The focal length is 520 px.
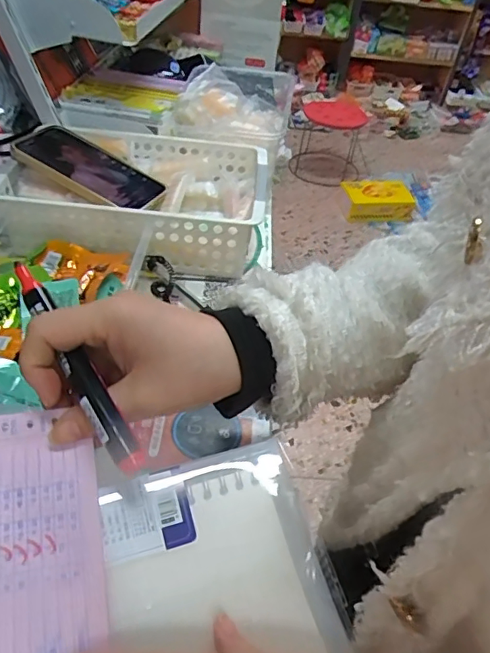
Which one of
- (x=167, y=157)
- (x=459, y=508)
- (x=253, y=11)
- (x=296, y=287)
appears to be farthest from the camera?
(x=253, y=11)

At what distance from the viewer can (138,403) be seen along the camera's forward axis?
0.853 ft

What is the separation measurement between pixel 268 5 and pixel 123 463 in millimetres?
823

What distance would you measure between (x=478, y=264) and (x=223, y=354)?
0.418 ft

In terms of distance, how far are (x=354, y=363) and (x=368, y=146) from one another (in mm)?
2688

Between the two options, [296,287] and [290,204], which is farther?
[290,204]

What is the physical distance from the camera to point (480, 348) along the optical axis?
17.9cm

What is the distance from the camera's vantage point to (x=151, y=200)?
0.521m

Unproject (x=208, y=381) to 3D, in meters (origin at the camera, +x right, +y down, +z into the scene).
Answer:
(-0.019, 0.028, 0.265)

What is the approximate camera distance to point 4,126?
63.0 centimetres

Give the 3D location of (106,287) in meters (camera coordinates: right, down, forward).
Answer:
(-0.122, -0.034, 0.452)

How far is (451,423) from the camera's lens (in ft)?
0.695

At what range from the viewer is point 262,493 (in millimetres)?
292

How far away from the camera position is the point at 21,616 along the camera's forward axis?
9.35 inches

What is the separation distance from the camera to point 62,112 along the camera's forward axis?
58.2 centimetres

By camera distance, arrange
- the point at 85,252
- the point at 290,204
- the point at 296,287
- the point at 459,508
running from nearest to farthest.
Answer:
the point at 459,508 → the point at 296,287 → the point at 85,252 → the point at 290,204

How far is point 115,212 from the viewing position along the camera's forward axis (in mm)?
471

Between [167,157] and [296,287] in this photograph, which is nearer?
[296,287]

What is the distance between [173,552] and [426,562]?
0.127 meters

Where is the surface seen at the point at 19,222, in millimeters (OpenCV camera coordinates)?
(-212, -98, 484)

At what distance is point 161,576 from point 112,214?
0.322 metres

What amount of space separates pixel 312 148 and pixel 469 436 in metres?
2.576

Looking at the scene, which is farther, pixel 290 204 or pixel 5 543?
pixel 290 204
